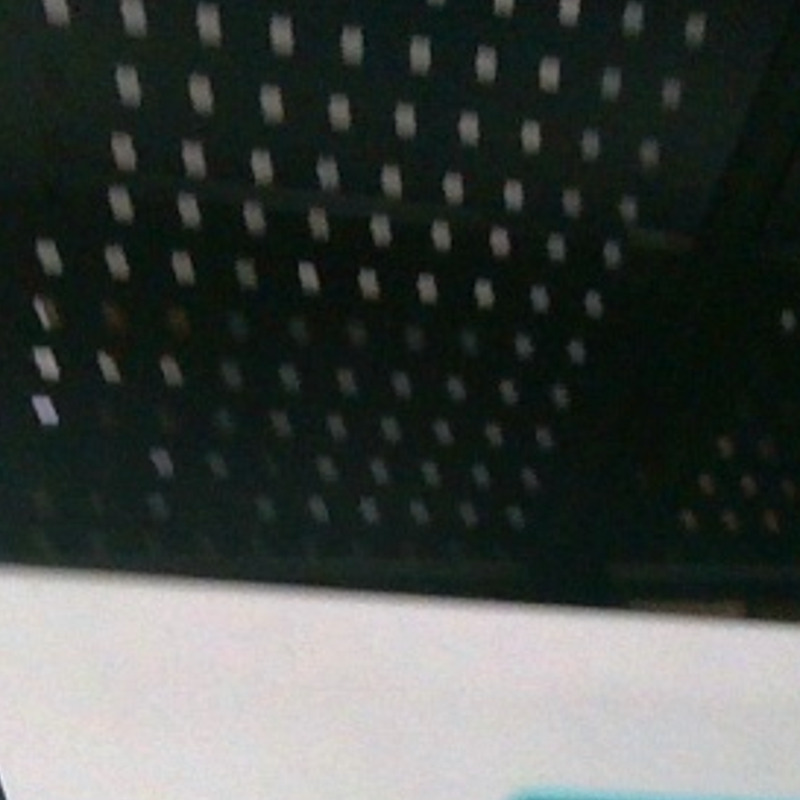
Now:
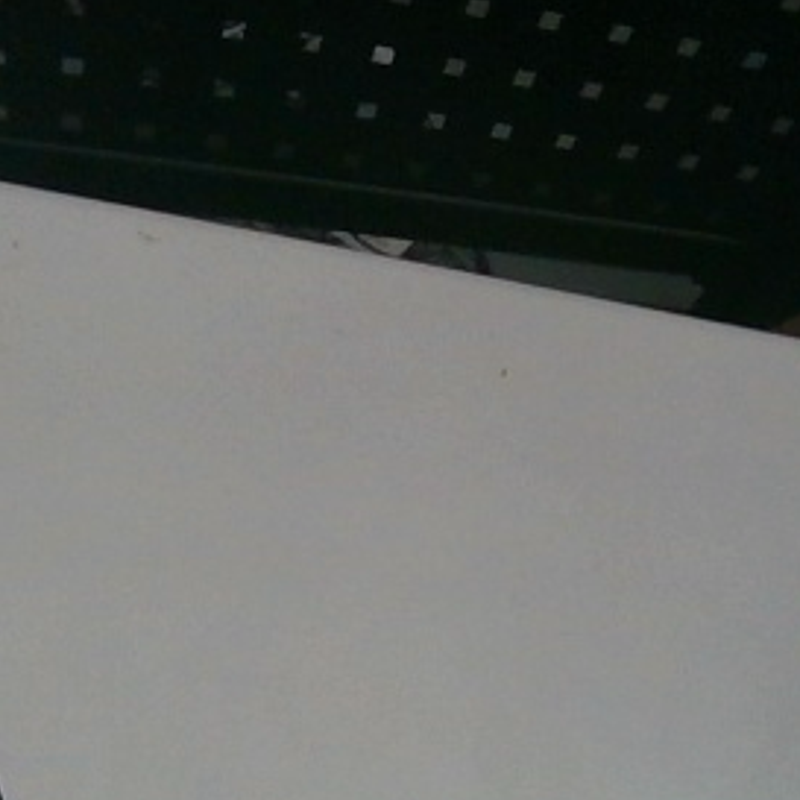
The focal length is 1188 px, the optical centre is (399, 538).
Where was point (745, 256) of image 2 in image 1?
[531, 577]
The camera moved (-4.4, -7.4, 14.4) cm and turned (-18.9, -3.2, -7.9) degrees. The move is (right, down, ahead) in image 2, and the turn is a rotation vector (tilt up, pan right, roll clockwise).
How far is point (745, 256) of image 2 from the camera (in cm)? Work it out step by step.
In image 1: (531, 577)
Lens distortion: small
Corrected for the turn = (531, 577) rotated by (18.9, 3.2, 7.9) degrees = (627, 198)
Parallax in x = 627 − 745 = -118 px
Pixels from centre = 627 − 399 = 228 px
Depth = (focal length × move right − pixels from centre × move ahead) ÷ parallax = (1188 × (-4.4) − 228 × 14.4) ÷ (-118) = (-5227.2 − 3283.2) ÷ (-118) = -8510.4 ÷ (-118) = 72.1 cm
